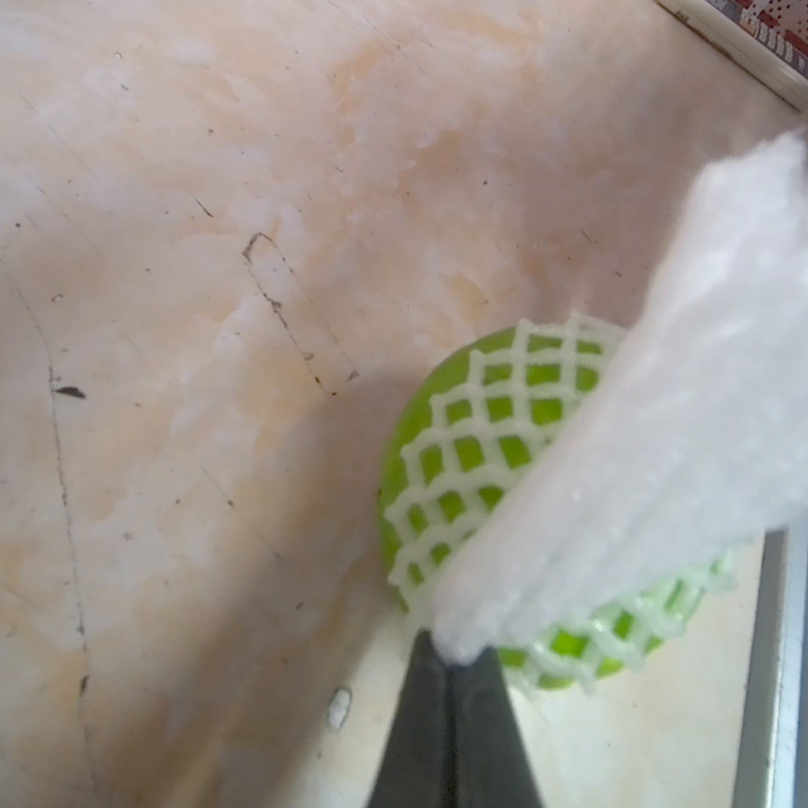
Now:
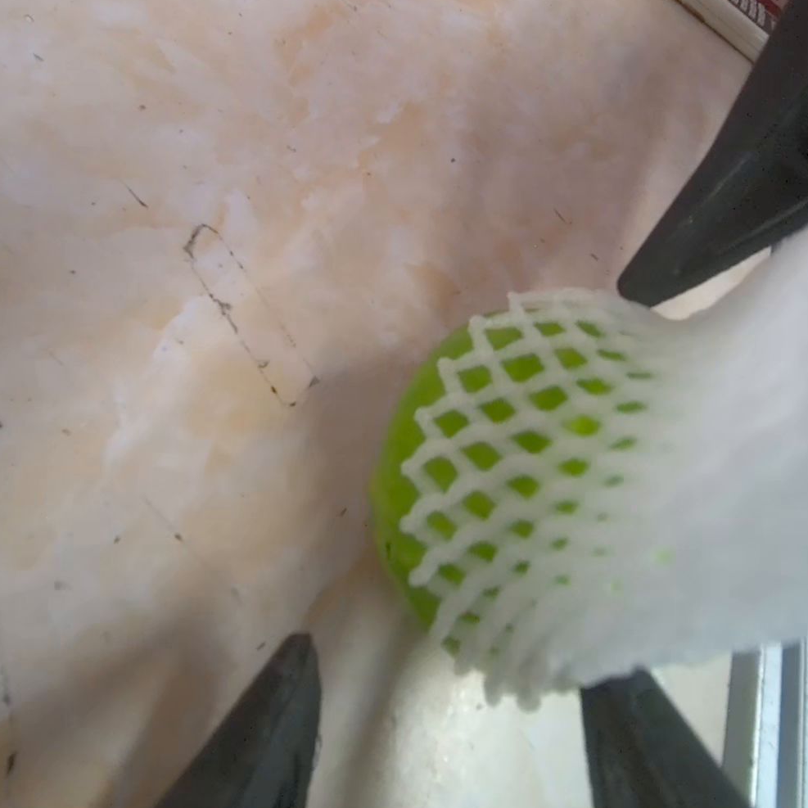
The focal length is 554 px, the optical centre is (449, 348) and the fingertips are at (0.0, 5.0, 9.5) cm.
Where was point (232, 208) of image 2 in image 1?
[285, 220]
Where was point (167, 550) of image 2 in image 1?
[220, 514]
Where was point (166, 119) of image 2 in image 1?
[230, 142]
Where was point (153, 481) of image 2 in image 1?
[210, 453]
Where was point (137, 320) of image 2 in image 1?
[200, 313]
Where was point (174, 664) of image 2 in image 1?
[223, 614]
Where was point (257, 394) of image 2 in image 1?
[302, 383]
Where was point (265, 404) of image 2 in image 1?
[309, 392]
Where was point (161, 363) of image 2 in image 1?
[220, 350]
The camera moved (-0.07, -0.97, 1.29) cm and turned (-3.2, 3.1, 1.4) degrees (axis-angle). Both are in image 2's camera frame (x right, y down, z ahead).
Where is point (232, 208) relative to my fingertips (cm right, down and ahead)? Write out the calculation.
In image 1: (285, 220)
Lens distortion: small
Corrected for the turn = (285, 220) rotated by (3.2, -3.1, -1.4) degrees = (246, 189)
Parallax in y = 189 − 208 = -19 px
Pixels from centre = 189 − 348 = -159 px
Depth = (focal length × move down − pixels from centre × move ahead) ÷ parallax = (554 × (-0.97) − (-159) × 1.29) ÷ (-19) = (-537.38 − (-205.11)) ÷ (-19) = -332.27 ÷ (-19) = 17.5 cm
Right of the camera ≈ -6.9 cm
Down from the camera ≈ -4.2 cm
From the fingertips = (right, down, depth) − fingertips = (-6.9, -4.2, 17.5) − (0.0, 5.0, 9.5) = (-6.9, -9.2, 8.0) cm
Between the fingers? no
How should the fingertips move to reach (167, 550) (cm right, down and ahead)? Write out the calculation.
In image 1: (220, 514)
Lens distortion: small
Corrected for the turn = (220, 514) rotated by (3.2, -3.1, -1.4) degrees = (192, 490)
Parallax in y = 490 − 550 = -60 px
Pixels from centre = 490 − 348 = 142 px
Depth = (focal length × move down − pixels from centre × move ahead) ÷ parallax = (554 × (-0.97) − 142 × 1.29) ÷ (-60) = (-537.38 − 183.18) ÷ (-60) = -720.56 ÷ (-60) = 12.0 cm
Right of the camera ≈ -6.1 cm
Down from the camera ≈ 4.1 cm
From the fingertips = (right, down, depth) − fingertips = (-6.1, 4.1, 12.0) − (0.0, 5.0, 9.5) = (-6.1, -0.9, 2.5) cm
Between the fingers? no
